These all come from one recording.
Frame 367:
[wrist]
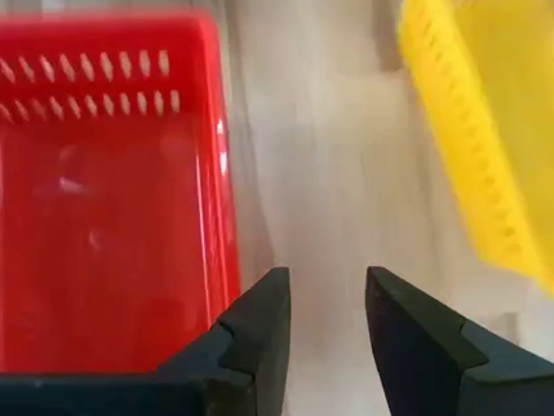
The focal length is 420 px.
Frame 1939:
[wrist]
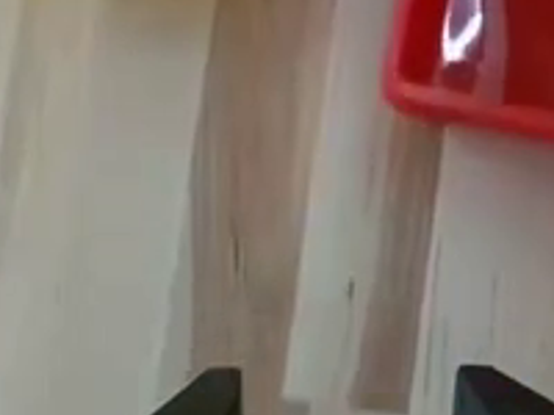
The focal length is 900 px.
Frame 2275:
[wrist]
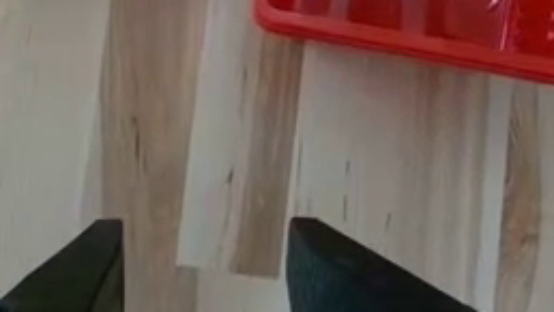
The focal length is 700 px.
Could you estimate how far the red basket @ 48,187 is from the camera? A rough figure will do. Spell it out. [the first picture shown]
Twenty centimetres

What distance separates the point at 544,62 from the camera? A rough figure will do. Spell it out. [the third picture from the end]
Twenty-three centimetres

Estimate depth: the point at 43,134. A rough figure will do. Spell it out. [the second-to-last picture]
Thirty-four centimetres

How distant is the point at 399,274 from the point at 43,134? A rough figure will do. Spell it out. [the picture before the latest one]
Fourteen centimetres

